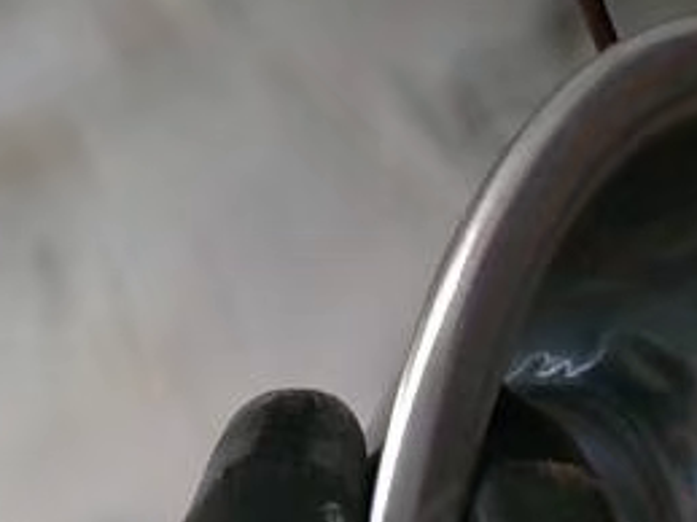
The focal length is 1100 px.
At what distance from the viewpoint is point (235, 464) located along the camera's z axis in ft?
0.238

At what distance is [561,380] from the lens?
0.469 ft

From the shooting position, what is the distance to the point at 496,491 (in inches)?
2.82

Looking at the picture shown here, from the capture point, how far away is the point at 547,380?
0.142m

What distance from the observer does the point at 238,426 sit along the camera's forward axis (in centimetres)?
8.1

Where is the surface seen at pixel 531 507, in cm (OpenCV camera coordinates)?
(1.2, 1.6, 6.9)

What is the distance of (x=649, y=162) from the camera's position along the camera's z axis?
4.42 inches

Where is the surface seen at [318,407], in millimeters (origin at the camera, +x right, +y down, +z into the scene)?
(-2, 11, 81)

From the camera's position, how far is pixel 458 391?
7.4cm

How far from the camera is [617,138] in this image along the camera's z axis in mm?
89

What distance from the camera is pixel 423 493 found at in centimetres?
7.2
